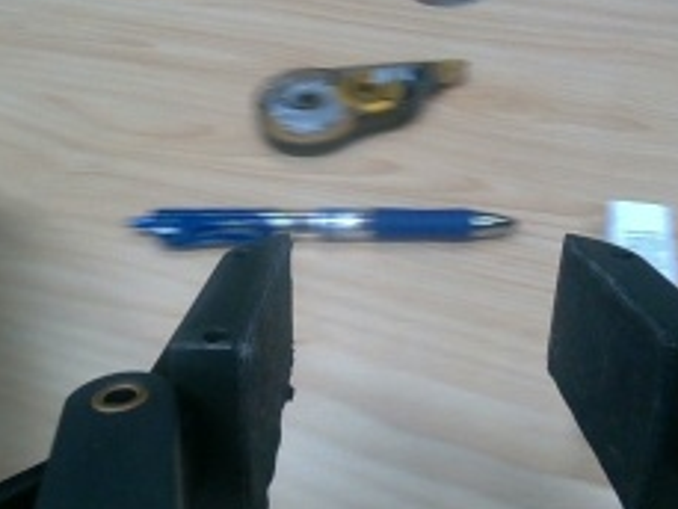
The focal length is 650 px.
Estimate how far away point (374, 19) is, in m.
0.359
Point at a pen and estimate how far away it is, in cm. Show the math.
Location: (327, 223)
Edges: (131, 227), (513, 227)
Size in the image = 513 - 131 = 382 px
True size ≈ 14.6 cm
Depth = focal length * true size / size in the image = 650 * 14.6 / 382 = 24.8 cm
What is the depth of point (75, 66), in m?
0.348
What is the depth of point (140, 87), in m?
0.328
